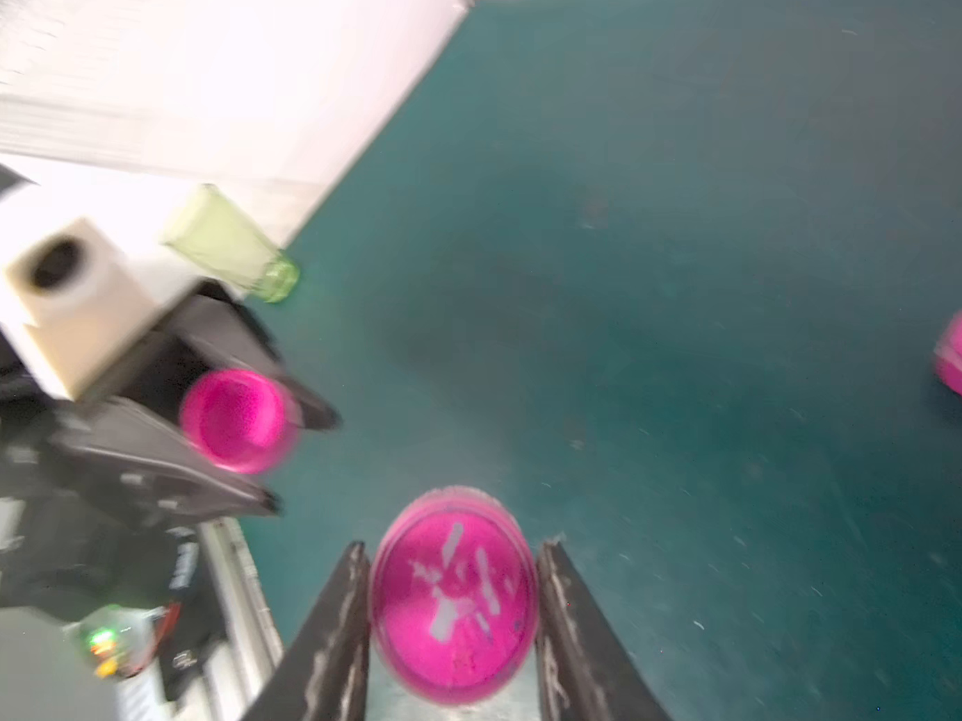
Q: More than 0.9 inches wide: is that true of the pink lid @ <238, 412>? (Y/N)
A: Y
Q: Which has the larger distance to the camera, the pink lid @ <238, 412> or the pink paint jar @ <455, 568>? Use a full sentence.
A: Of the pink lid @ <238, 412> and the pink paint jar @ <455, 568>, the camera is farther from the pink lid.
